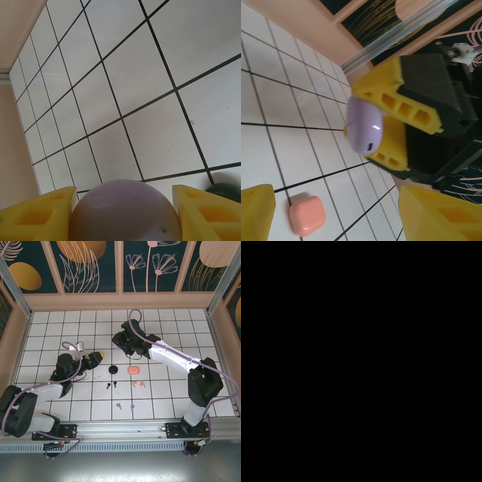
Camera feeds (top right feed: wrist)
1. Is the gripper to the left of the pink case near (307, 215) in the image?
Nope
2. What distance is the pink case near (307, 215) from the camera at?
26.1 cm
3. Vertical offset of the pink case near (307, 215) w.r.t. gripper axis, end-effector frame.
Down 15.5 cm
